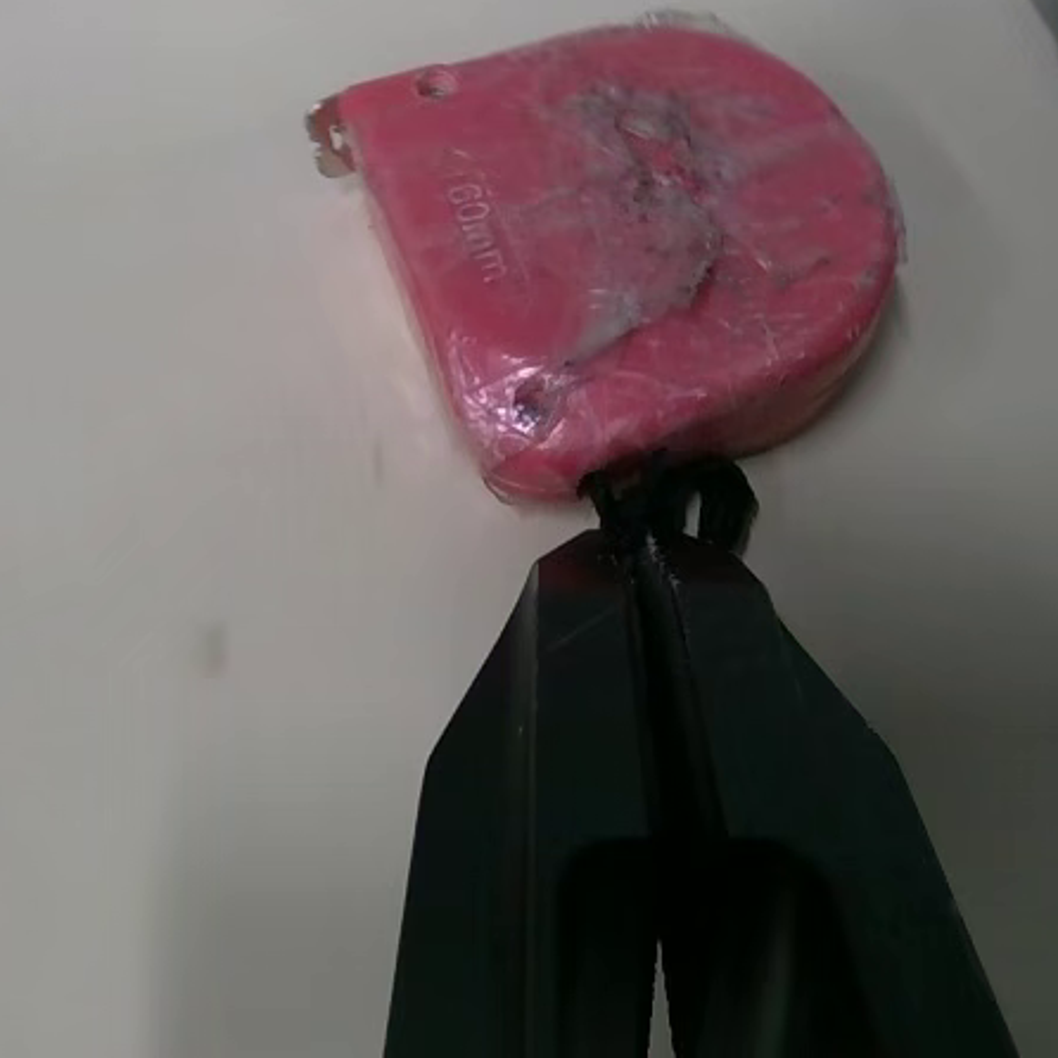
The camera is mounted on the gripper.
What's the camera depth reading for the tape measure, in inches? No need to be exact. 4 in
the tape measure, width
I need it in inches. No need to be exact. 2 in
